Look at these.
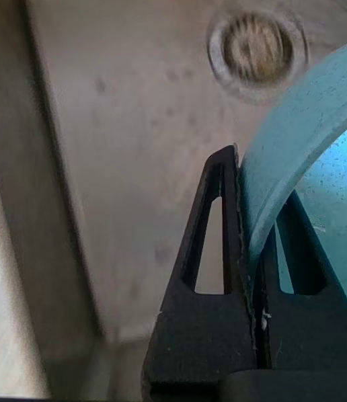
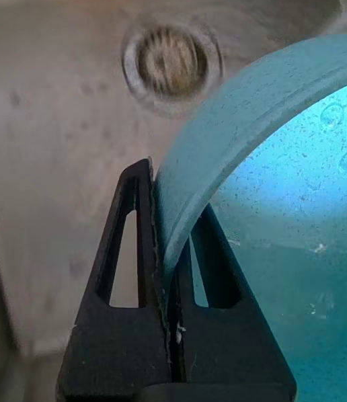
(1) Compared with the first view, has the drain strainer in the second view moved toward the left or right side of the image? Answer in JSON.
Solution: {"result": "left"}
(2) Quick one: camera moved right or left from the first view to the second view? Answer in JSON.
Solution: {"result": "right"}
